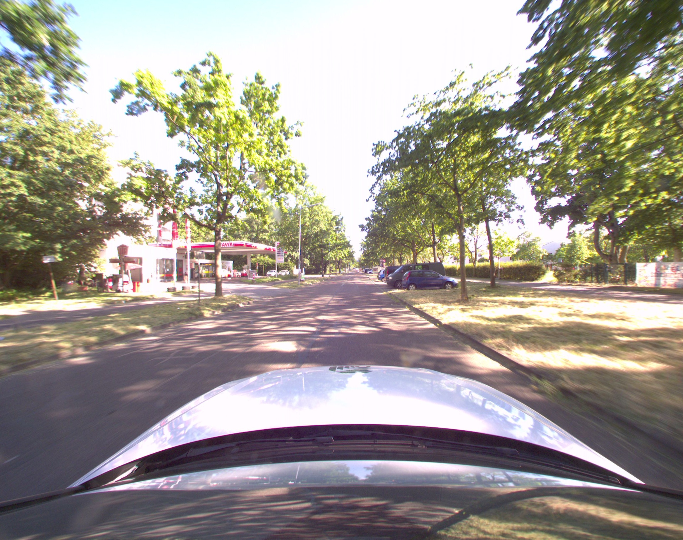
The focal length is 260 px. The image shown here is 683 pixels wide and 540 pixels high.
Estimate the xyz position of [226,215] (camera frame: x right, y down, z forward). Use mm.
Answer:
(-6617, -2892, 14103)

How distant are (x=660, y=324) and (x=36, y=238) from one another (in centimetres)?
2669

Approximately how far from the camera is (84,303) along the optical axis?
40.9ft

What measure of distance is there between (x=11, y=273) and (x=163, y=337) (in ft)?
59.1

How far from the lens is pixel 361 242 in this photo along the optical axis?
79939 millimetres

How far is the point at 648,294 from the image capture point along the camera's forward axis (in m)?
11.9

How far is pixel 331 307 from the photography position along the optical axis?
10.9 meters

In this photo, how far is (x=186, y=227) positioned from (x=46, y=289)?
978 centimetres

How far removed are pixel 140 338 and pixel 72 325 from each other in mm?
3170

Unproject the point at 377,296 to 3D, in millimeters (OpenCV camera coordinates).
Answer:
(1802, 1611, 14820)

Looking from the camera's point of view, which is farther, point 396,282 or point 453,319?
point 396,282

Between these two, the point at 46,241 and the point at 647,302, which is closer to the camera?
the point at 647,302

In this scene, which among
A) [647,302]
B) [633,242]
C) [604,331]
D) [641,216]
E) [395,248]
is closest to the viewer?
[604,331]

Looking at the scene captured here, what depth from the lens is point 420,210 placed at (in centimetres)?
1389

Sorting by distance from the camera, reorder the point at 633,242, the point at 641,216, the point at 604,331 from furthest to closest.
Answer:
the point at 633,242 → the point at 641,216 → the point at 604,331

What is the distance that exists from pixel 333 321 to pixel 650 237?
19.2 meters

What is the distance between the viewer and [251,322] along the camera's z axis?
834cm

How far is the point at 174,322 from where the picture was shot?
28.5 feet

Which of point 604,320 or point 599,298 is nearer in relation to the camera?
point 604,320

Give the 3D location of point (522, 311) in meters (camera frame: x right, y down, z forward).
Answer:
(5.55, 1.34, 8.04)

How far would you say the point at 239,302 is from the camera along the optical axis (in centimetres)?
1360

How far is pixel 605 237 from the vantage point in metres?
19.9

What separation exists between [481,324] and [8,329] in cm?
1367
